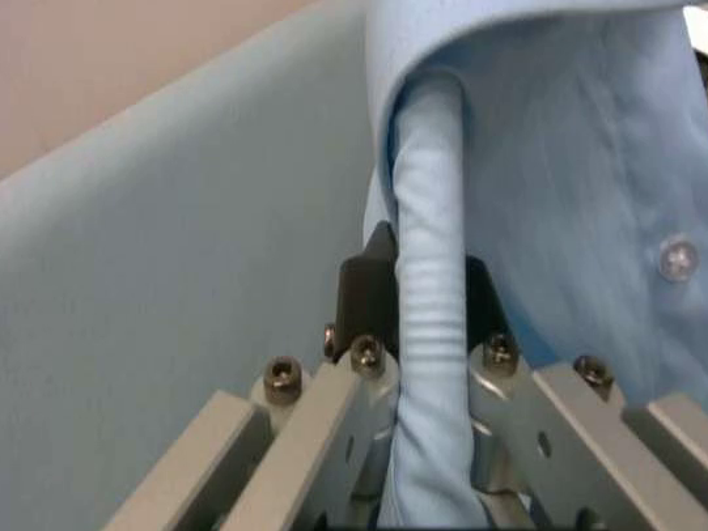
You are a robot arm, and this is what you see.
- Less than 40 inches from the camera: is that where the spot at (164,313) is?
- yep
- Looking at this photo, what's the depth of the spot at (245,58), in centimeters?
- I'd say 60.3 centimeters.
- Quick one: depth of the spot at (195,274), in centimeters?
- Approximately 53.3 centimeters.
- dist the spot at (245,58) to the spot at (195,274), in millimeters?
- ~245 millimeters
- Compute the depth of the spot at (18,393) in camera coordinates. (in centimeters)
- Around 41.4 centimeters.
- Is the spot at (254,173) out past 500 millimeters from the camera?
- yep
